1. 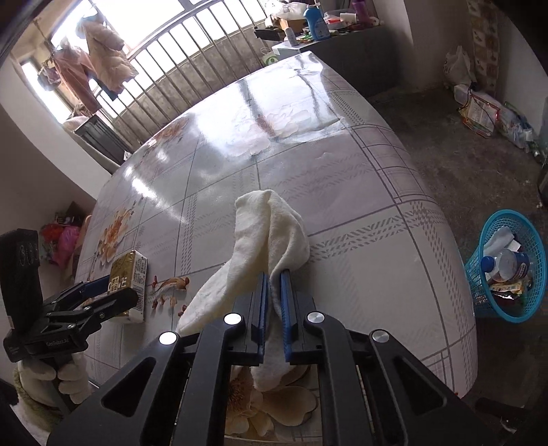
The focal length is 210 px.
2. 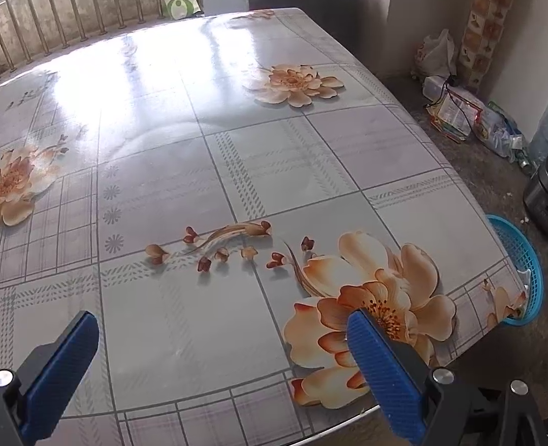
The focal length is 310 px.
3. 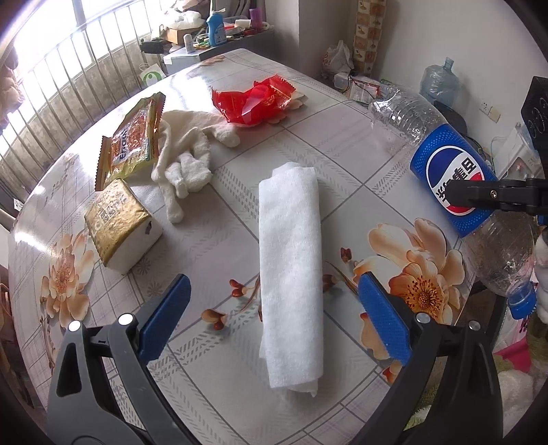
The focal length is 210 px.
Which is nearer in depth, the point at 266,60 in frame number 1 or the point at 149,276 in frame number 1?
the point at 149,276 in frame number 1
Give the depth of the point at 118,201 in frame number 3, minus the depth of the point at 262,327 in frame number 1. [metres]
0.064 m
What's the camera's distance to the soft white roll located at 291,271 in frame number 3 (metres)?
around 0.123 m
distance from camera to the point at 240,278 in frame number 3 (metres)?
around 0.134 m
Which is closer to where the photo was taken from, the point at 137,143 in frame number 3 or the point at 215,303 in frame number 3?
the point at 215,303 in frame number 3
